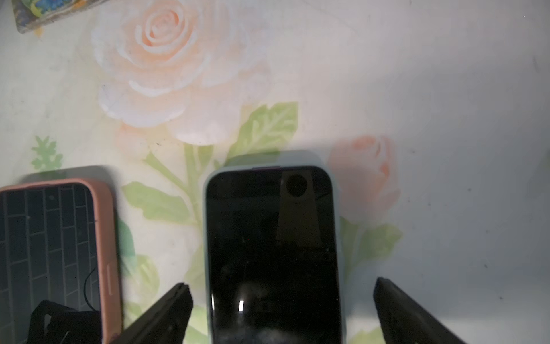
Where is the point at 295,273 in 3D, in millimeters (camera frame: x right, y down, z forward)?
(9, 46, 101)

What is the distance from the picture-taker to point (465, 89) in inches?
4.35

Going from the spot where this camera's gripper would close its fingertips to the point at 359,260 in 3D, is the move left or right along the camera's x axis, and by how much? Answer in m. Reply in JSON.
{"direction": "right", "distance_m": 0.046}

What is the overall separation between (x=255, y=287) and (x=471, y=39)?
0.585 feet

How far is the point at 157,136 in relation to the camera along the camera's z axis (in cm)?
12.4

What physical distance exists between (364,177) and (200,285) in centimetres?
11.5

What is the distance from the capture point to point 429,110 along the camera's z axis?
112 mm

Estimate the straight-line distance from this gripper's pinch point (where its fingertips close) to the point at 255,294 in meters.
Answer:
0.02

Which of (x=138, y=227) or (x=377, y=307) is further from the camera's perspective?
(x=138, y=227)

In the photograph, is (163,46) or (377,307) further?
(163,46)

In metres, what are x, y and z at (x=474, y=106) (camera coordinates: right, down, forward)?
(0.112, -0.039, 0.110)

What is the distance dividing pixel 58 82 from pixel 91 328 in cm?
15.0

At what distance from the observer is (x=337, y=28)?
117 millimetres

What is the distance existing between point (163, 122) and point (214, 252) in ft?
0.27

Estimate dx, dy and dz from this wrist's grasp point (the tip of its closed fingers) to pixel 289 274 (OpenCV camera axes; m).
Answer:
(0.005, -0.004, 0.006)

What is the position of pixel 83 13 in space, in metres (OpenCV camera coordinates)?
(-0.131, -0.105, 0.131)

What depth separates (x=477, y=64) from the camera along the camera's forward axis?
0.363 ft

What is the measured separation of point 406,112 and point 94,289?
0.21m

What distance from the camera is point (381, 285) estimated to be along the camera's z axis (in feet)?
0.28

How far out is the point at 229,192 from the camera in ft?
0.35

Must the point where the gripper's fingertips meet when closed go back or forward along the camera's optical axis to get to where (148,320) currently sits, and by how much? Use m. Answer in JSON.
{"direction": "back", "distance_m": 0.024}

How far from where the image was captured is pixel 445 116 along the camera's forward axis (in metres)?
0.11

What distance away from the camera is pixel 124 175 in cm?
12.4
